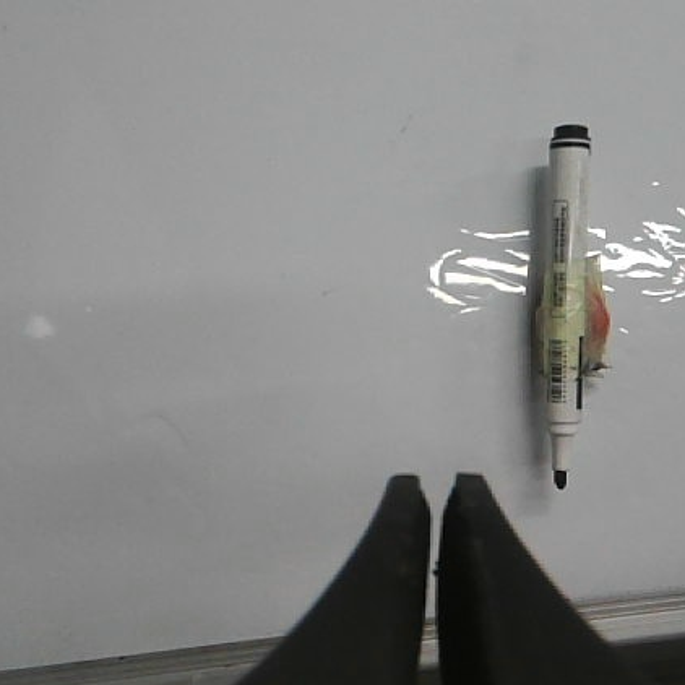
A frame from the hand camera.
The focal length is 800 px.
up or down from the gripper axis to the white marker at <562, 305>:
Down
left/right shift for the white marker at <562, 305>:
Right: 5.0 cm
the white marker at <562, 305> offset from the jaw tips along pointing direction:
18.2 cm
